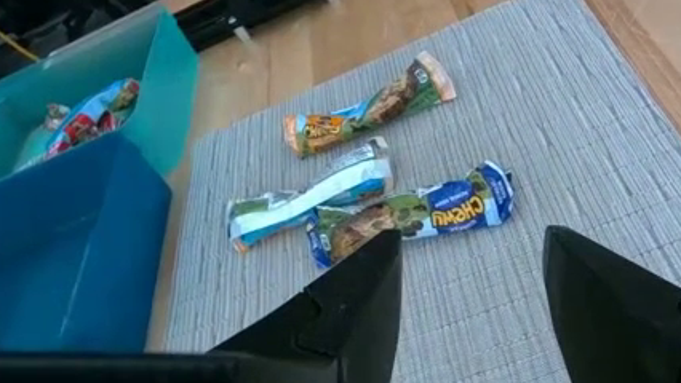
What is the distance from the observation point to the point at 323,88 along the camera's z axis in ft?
1.524

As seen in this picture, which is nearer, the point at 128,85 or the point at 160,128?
the point at 160,128

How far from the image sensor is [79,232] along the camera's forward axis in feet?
1.663

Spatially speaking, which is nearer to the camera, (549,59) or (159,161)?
(549,59)

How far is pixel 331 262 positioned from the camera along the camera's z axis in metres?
0.344

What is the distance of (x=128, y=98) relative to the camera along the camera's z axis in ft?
1.879

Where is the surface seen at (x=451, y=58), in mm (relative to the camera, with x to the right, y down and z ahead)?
(91, -109, 410)

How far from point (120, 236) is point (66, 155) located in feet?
0.330

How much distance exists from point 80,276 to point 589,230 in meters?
0.316

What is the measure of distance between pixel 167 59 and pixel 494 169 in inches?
14.25

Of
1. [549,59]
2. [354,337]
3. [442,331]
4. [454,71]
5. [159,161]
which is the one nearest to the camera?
[354,337]

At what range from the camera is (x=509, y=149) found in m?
0.334

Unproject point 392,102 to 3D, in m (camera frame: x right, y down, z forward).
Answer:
(0.039, -0.065, 0.377)

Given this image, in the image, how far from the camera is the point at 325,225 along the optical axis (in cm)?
33.7

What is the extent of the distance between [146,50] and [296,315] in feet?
1.917

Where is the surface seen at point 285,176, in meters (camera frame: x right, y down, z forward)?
(-0.042, -0.013, 0.423)

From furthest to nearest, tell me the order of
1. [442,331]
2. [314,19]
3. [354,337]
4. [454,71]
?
[314,19] > [454,71] > [442,331] > [354,337]

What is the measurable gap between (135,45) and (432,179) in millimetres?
398

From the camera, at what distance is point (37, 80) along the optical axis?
0.621 m

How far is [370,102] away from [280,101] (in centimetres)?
12.3

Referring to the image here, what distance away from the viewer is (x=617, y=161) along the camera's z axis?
29.3 cm

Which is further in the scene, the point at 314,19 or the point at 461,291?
the point at 314,19

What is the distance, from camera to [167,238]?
44.7 cm
